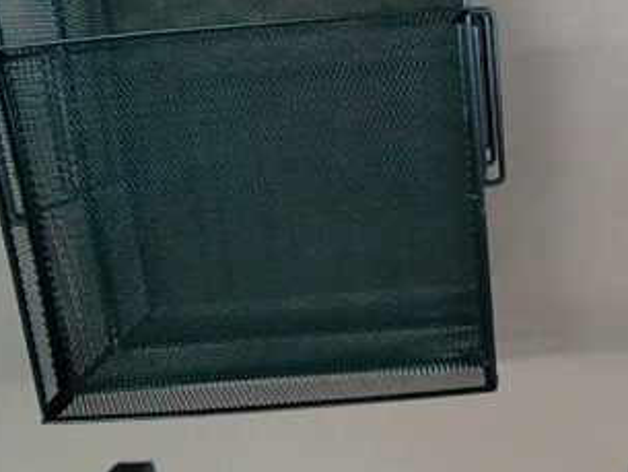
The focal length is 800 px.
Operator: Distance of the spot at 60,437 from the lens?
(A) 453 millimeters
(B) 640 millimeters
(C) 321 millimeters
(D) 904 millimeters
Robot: B
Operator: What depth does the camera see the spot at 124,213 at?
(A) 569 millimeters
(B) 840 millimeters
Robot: A
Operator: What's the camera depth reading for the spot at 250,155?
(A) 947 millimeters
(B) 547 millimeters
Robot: B
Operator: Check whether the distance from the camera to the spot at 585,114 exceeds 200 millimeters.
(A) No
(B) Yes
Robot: B
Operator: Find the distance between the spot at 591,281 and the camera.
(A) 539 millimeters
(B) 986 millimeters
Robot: A
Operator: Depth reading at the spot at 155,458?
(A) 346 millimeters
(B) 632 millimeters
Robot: B
